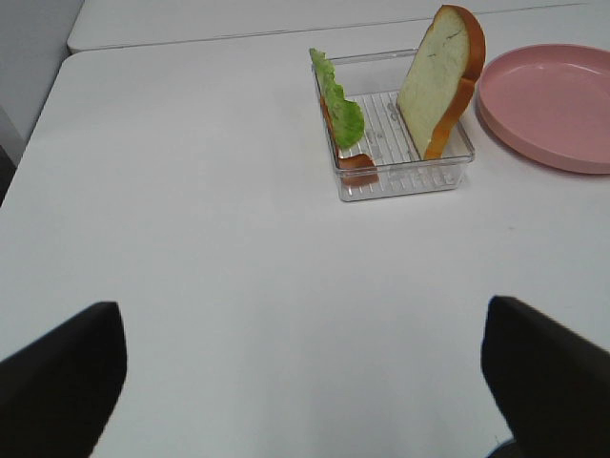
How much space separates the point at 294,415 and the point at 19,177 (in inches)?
15.52

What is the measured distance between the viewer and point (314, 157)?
1.703ft

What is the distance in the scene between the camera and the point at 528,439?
0.336 feet

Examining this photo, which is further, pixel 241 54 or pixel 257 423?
pixel 241 54

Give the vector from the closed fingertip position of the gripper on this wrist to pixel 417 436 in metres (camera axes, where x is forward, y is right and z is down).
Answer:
(0.210, 0.080, 0.127)

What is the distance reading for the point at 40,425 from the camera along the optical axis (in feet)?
0.277

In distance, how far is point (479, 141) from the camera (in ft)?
1.724

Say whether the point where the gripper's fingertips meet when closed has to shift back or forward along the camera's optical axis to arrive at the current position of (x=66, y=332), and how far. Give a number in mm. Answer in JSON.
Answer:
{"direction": "back", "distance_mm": 22}

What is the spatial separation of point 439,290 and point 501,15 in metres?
0.492

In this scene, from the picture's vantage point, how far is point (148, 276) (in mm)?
426

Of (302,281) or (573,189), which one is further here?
(573,189)

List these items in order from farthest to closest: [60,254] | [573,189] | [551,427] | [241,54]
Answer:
1. [241,54]
2. [573,189]
3. [60,254]
4. [551,427]

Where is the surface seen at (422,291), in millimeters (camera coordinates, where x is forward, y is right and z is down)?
(405, 102, 71)

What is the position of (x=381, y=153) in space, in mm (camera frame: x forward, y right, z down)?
(519, 86, -61)

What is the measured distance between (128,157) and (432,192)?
1.096 feet

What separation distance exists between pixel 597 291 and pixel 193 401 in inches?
13.38

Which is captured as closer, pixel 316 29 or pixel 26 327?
pixel 26 327

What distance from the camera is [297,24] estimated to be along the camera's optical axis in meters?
0.707

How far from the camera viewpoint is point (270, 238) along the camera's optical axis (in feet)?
1.473

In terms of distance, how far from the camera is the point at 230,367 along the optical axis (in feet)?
1.206

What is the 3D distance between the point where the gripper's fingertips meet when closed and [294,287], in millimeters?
294

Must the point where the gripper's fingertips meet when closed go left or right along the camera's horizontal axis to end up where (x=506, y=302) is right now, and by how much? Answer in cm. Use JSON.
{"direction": "right", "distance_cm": 4.8}

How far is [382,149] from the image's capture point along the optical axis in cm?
52.3

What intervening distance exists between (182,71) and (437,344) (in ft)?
1.569

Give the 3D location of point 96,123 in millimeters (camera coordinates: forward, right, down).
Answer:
(572, -250, -102)

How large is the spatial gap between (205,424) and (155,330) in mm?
89

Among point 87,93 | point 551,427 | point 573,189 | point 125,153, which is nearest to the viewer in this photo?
point 551,427
